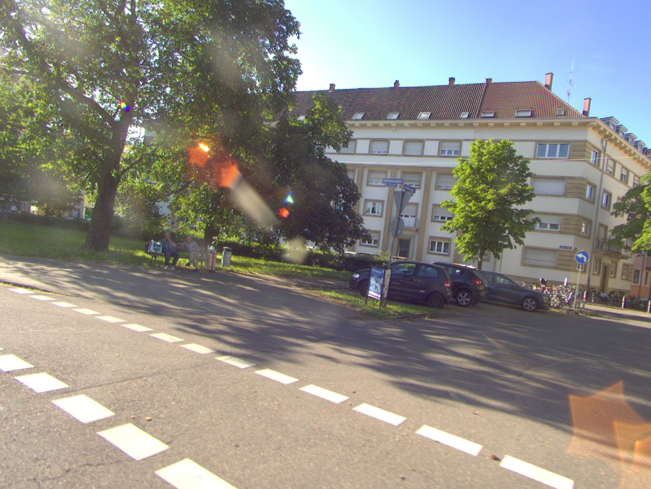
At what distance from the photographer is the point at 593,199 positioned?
35970 millimetres

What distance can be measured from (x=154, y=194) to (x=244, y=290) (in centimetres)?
1506

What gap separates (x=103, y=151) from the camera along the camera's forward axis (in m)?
15.1

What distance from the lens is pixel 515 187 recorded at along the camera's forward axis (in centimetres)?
2388

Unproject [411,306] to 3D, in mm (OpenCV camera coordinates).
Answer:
(2785, 1915, 12709)

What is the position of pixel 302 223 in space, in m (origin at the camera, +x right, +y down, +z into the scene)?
(-1.04, -0.94, 18.81)

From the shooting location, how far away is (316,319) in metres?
9.15

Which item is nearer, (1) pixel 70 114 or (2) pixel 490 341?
(2) pixel 490 341

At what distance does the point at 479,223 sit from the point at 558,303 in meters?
6.33

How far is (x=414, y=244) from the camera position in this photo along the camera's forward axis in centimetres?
4049

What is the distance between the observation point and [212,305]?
9288 mm

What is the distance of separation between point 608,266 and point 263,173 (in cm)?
3770

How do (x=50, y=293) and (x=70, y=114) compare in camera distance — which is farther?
(x=70, y=114)

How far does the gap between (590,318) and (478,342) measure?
490 inches

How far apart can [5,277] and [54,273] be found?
1335mm

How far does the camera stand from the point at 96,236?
1634 cm

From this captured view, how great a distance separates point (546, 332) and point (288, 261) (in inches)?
746

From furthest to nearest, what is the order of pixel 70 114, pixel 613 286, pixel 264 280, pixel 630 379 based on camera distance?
1. pixel 613 286
2. pixel 264 280
3. pixel 70 114
4. pixel 630 379

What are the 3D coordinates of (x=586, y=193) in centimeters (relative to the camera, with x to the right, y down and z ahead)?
(2345, -436, 3515)

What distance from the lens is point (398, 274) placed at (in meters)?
14.1

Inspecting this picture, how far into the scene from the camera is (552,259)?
34753mm

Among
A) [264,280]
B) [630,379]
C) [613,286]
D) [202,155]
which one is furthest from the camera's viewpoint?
[613,286]
